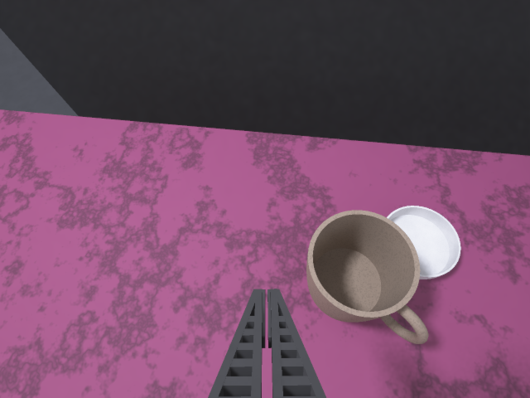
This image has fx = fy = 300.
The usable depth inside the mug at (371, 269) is 9.3 cm.
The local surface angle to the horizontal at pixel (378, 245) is 87 degrees.
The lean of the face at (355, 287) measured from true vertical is 90 degrees.
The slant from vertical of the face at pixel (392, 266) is 3 degrees.
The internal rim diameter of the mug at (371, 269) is 9.0 cm.
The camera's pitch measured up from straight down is 28 degrees.
